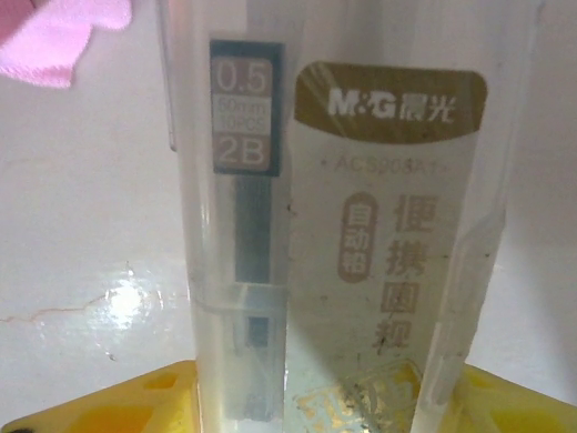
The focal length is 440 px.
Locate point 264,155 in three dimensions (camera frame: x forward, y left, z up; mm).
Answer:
(61, 3, 8)

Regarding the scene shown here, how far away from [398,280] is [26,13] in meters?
0.158

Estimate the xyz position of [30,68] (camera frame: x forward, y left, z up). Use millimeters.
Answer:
(160, 92, 53)

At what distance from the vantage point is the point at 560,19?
0.118m

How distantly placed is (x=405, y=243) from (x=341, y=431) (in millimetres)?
38

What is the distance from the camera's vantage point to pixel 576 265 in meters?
0.136

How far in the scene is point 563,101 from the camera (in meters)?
0.124

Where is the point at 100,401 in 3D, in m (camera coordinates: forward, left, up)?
(0.074, 0.032, -0.031)

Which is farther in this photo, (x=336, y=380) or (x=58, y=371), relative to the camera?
(x=58, y=371)

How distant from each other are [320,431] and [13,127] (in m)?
0.167

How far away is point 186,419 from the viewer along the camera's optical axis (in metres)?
0.075

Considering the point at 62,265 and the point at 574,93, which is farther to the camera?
the point at 62,265

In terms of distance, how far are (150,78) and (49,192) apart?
0.067 meters

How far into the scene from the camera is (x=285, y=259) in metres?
0.066

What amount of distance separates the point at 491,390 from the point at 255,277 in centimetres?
4.7

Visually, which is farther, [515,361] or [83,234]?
[83,234]

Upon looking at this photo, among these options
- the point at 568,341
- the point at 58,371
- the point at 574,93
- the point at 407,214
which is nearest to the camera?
the point at 407,214

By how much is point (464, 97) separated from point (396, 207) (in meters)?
0.017

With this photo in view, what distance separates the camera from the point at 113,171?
0.170 m

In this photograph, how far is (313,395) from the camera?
0.074m

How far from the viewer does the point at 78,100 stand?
16.5 centimetres

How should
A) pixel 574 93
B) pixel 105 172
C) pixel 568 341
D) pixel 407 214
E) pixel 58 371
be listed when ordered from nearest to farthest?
pixel 407 214 < pixel 574 93 < pixel 568 341 < pixel 105 172 < pixel 58 371

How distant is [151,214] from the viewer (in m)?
0.172
